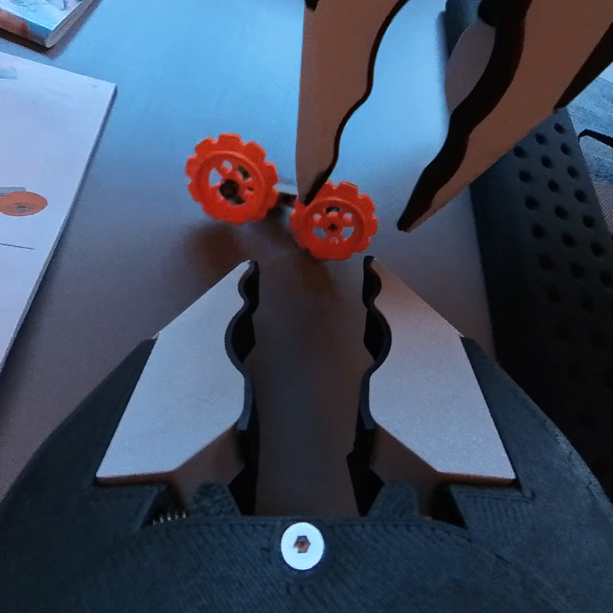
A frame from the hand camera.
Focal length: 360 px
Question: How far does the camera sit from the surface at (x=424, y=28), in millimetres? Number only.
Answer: 297

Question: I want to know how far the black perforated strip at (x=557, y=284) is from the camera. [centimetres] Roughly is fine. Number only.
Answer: 20

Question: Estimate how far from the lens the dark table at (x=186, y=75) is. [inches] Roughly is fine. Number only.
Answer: 8

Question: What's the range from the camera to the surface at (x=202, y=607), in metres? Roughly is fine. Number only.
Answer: 0.05

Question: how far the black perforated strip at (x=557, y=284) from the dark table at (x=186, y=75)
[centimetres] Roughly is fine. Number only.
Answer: 24

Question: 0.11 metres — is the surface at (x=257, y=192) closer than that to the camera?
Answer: nope

